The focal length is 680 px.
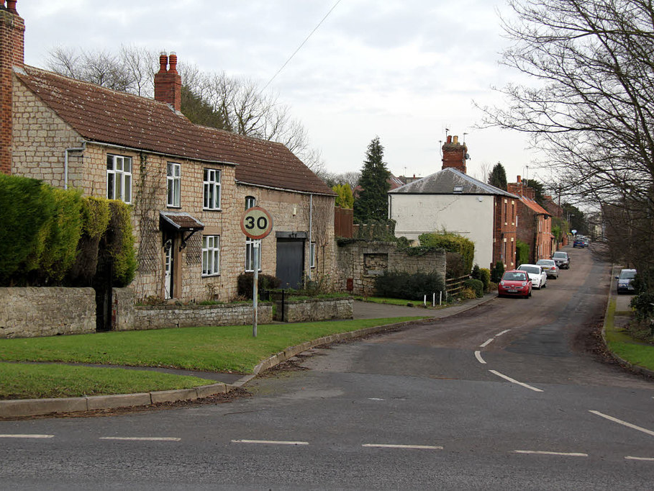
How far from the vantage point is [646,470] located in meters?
7.31

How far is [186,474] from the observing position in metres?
6.55

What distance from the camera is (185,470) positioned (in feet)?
21.9

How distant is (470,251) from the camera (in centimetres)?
4470

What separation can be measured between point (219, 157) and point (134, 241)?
7.11 meters

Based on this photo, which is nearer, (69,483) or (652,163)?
(69,483)

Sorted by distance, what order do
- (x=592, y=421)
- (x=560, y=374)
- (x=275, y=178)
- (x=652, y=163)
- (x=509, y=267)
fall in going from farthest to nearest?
(x=509, y=267)
(x=275, y=178)
(x=652, y=163)
(x=560, y=374)
(x=592, y=421)

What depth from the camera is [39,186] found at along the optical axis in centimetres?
1634

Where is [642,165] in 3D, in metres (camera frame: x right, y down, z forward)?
(9.91, -2.52, 21.18)

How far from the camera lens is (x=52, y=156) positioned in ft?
69.1

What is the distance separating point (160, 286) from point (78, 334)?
22.1 ft

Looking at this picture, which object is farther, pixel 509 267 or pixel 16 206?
pixel 509 267

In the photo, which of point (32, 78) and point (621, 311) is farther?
point (621, 311)

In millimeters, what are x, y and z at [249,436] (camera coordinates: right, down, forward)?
(-922, 2269, 8086)

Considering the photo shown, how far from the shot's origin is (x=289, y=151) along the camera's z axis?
37.3 metres

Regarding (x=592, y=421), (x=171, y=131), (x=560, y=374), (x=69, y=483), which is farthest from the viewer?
(x=171, y=131)

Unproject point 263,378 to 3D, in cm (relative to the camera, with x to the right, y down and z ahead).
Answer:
(-117, 246, 1260)

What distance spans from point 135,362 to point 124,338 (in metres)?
3.21

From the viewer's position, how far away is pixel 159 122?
25882 millimetres

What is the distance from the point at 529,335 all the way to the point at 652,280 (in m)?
5.62

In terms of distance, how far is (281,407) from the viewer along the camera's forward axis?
9.94 m

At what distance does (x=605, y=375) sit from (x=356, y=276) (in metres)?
25.3

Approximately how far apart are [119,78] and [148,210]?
1202 inches
